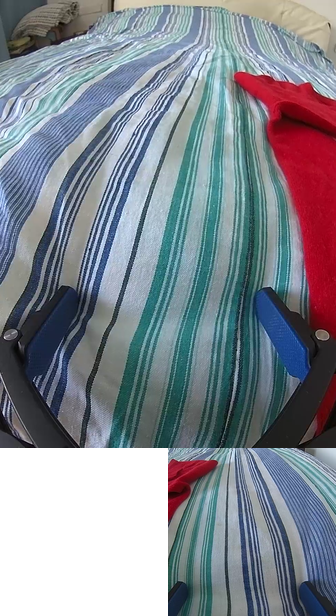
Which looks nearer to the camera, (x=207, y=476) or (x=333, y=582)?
(x=333, y=582)

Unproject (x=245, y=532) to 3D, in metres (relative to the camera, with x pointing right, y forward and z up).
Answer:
(-0.005, 0.120, -0.001)

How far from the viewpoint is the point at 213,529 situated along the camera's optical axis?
12.4 centimetres

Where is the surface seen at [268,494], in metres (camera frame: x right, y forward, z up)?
(0.021, 0.164, 0.048)

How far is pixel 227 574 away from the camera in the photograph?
9.1cm

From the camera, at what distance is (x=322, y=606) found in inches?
2.35

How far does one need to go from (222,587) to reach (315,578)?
0.071m

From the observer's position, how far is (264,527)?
12.4 centimetres

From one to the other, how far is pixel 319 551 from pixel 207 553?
96mm

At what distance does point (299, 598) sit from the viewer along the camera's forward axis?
0.081m

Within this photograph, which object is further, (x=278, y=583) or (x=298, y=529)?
(x=298, y=529)

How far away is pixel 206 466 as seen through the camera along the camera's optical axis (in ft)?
0.776

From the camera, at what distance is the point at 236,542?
0.112 m

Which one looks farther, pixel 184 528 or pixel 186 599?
pixel 184 528

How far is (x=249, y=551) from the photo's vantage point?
0.105m

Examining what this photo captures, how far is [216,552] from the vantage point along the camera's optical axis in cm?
10.4

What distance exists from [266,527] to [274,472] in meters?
0.139

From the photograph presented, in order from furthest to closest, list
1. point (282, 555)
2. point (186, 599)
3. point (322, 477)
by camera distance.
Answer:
point (322, 477) > point (282, 555) > point (186, 599)

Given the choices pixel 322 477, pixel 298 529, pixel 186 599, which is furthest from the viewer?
pixel 322 477

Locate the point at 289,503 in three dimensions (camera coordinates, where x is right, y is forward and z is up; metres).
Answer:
(0.045, 0.151, 0.034)

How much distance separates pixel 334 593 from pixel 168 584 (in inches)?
5.20

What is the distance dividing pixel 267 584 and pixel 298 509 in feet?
0.311

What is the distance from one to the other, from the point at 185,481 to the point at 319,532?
215mm
